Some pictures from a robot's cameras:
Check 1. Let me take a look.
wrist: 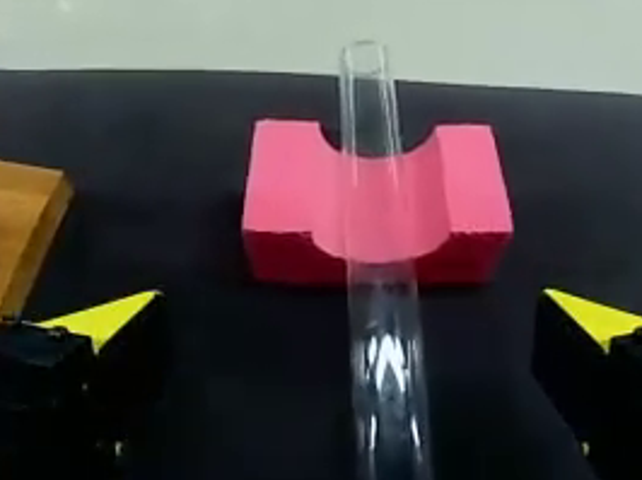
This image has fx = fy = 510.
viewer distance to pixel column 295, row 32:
161.5 centimetres
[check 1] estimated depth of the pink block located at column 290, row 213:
15.0 centimetres
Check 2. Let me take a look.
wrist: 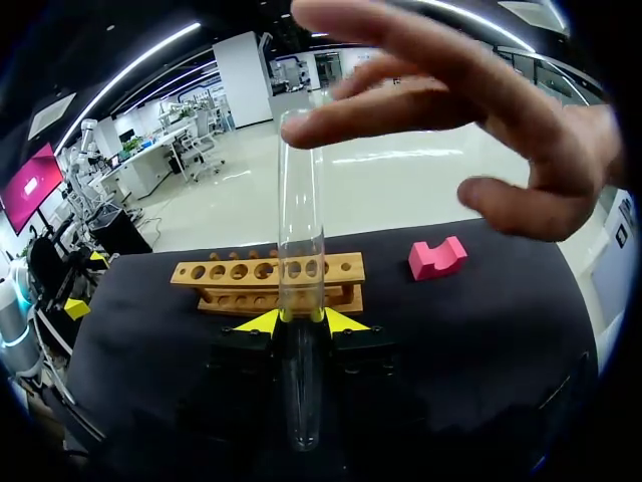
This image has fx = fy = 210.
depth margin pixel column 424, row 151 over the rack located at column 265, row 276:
214.7 centimetres
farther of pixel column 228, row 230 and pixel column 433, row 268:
Pixel column 228, row 230
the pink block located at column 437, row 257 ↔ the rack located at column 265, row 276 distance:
23.3 centimetres
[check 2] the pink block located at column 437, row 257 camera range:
26.2 centimetres
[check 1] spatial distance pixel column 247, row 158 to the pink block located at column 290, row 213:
6.7 centimetres
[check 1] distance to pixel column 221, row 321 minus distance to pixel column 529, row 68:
-134.8 centimetres
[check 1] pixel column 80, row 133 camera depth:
21.5 centimetres
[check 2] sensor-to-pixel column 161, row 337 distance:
25.1 centimetres
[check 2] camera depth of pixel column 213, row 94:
418.2 centimetres
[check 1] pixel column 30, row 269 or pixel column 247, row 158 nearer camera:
Pixel column 30, row 269
